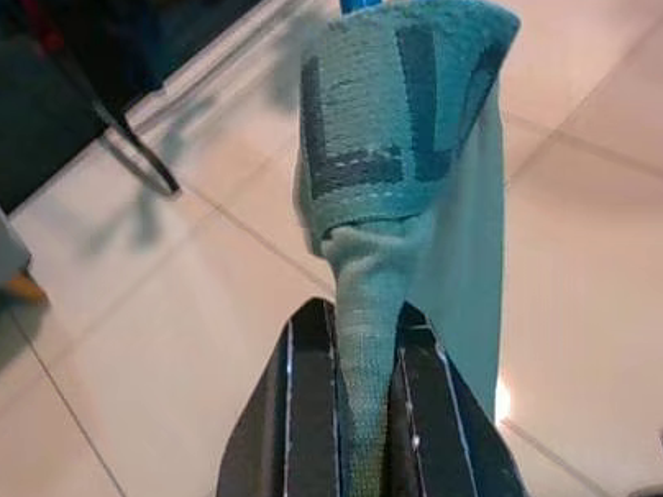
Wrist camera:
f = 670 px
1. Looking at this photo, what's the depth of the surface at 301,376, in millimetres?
Approximately 80 millimetres
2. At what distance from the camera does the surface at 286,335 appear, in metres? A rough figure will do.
Approximately 0.09 metres
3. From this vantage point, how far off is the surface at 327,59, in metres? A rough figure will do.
Approximately 0.10 metres
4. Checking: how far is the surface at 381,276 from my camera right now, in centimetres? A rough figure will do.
Approximately 9 centimetres
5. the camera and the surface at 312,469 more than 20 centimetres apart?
No
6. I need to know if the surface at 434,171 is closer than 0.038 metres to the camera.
No
